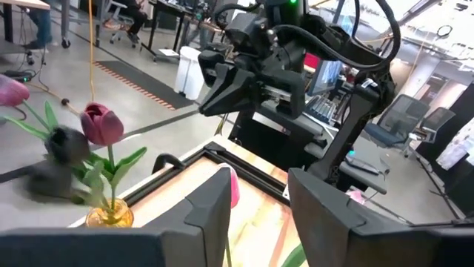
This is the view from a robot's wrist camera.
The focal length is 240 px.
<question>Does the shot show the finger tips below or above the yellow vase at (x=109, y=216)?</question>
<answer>In the shot, the finger tips are above the yellow vase at (x=109, y=216).</answer>
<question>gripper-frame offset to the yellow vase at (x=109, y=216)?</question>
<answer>Shift 21.9 cm to the left, 19.7 cm down and 21.9 cm forward.</answer>
